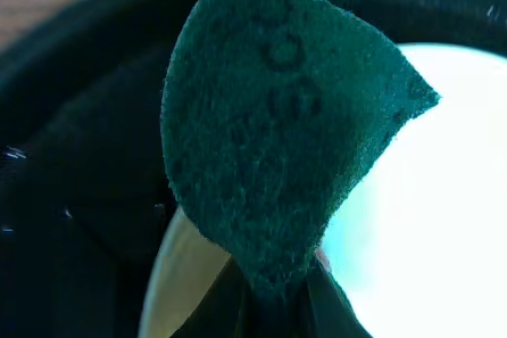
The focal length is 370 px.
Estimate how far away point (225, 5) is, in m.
0.076
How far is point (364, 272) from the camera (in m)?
0.130
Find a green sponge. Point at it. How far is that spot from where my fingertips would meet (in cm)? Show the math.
Where the fingertips would meet: pixel (270, 264), depth ≈ 9.5 cm
Green sponge: pixel (294, 93), depth ≈ 7.3 cm
Forward = object depth − fingertip depth = 7.3 − 9.5 = -2.2 cm
Right of the fingertips ≈ 0.5 cm
Down from the fingertips ≈ -4.1 cm
Distance = √(forward² + right² + down²) = √((-2.2)² + 0.5² + (-4.1)²) = 4.7 cm
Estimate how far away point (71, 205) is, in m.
0.116
